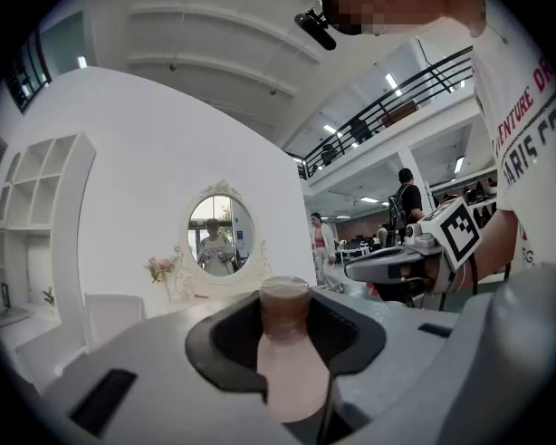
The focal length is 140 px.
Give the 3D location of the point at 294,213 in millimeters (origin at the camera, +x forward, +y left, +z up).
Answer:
(1298, -160, 87)

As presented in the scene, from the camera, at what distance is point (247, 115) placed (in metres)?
4.08

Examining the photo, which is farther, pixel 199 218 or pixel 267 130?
pixel 267 130

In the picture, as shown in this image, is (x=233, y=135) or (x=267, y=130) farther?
(x=267, y=130)

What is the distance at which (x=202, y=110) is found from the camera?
1021mm

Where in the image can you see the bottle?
(287, 360)

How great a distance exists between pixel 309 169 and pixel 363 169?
2.19 m

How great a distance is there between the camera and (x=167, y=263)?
63.0cm

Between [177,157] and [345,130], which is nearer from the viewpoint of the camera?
[177,157]

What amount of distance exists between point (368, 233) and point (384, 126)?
5032mm

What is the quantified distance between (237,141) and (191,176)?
0.55m

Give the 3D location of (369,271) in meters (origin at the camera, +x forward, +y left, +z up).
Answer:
(0.158, -0.124, -0.066)

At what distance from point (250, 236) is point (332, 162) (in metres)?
3.34

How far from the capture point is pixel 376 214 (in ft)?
18.57

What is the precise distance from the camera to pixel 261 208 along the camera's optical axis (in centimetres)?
109.0

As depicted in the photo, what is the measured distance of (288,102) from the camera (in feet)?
12.38

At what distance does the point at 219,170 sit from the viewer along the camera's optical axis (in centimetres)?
96.9

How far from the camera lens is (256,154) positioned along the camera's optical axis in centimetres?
120.9
